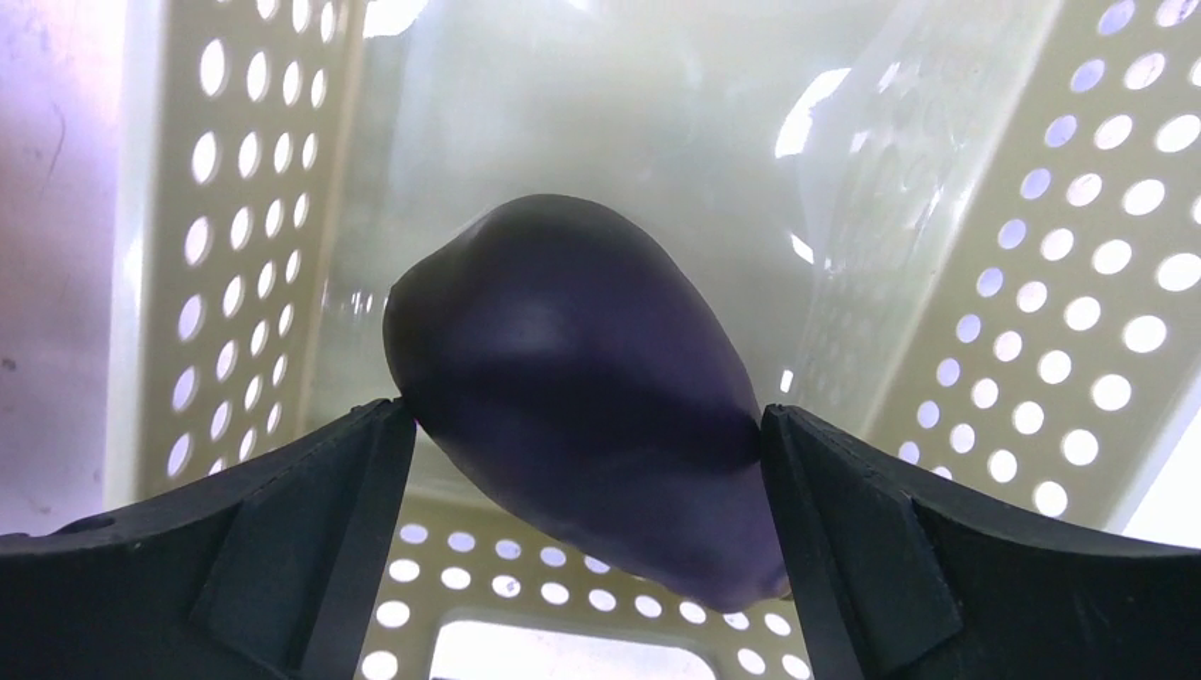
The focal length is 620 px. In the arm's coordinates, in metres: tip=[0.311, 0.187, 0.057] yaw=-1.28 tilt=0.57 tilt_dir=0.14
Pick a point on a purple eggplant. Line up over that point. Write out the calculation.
Purple eggplant: at (568, 371)
Spot straight below the gripper: (583, 414)
Offset right in the image ≈ -0.005 m
Offset up in the image ≈ 0.020 m
Image right, in the arm's axes = (cos(yaw), sin(yaw)) = (cos(-1.28), sin(-1.28)) = (0.287, -0.958)
Image up, in the arm's axes = (-sin(yaw), cos(yaw)) = (0.958, 0.287)
Move = offset right × image right + offset up × image up = -0.005 × (0.287, -0.958) + 0.020 × (0.958, 0.287) = (0.018, 0.011) m
Goal = tip + move = (0.311, 0.187) + (0.018, 0.011) = (0.329, 0.198) m
Length of the move = √(0.018² + 0.011²) = 0.021 m
Lined up to begin with (within 0.02 m)? 0.021 ≥ 0.02, so no
